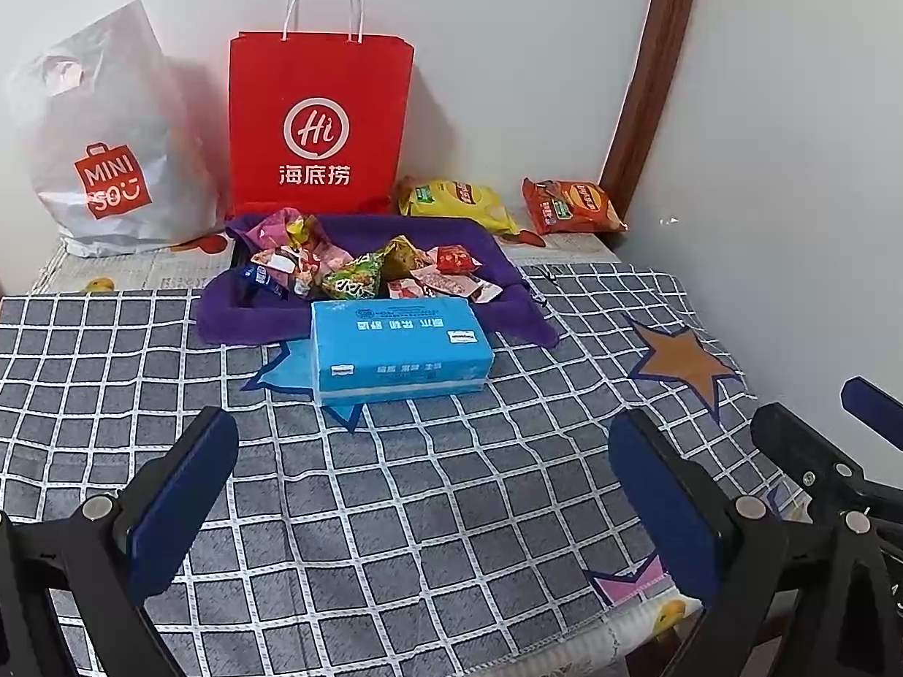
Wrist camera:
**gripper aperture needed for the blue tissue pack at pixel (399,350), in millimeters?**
94 millimeters

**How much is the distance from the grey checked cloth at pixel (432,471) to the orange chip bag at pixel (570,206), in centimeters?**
Best guess: 57.3 centimeters.

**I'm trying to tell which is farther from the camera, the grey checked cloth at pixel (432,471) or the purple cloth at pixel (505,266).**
That's the purple cloth.

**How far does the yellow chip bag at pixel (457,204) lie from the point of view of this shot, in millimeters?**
Roughly 685 millimeters.

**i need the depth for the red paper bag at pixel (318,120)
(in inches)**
Close to 21.2 inches.

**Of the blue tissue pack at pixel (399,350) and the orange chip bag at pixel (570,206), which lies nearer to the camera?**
The blue tissue pack is nearer.

